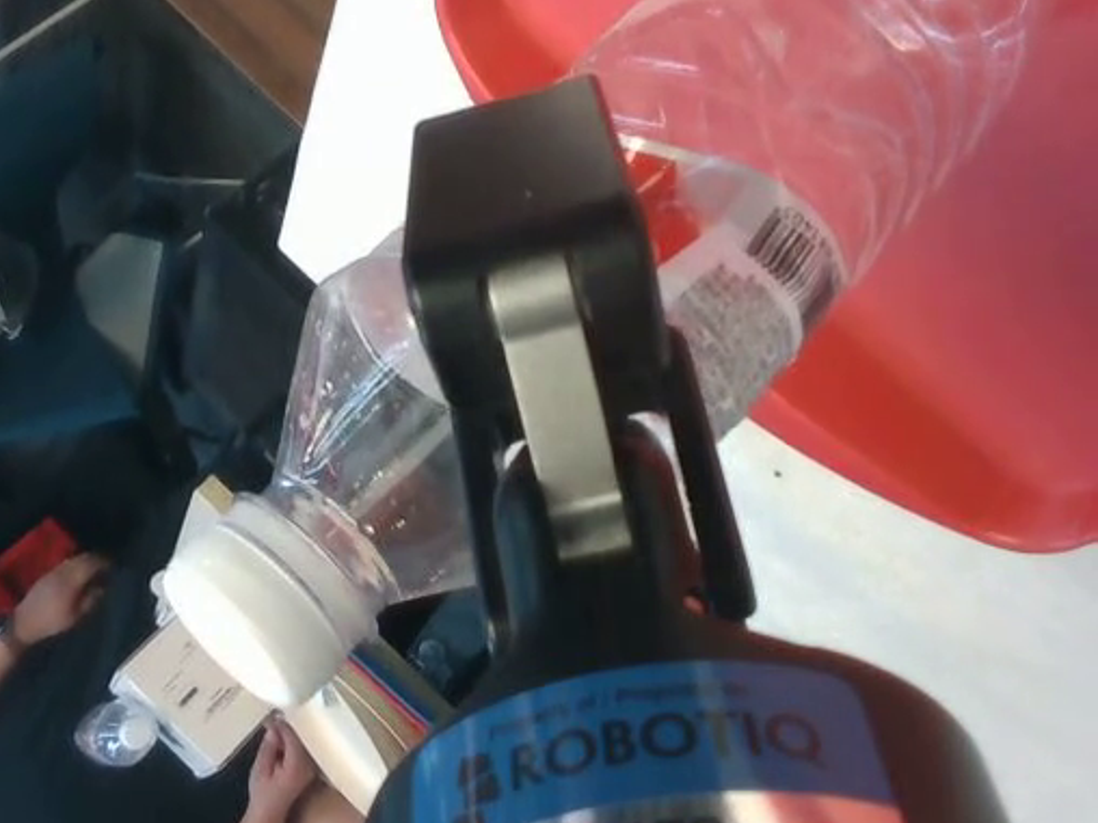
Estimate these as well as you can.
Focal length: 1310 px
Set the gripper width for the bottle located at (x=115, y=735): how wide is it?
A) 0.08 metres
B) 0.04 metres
A) 0.08 metres
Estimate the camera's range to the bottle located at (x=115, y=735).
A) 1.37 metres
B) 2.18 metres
A) 1.37 metres
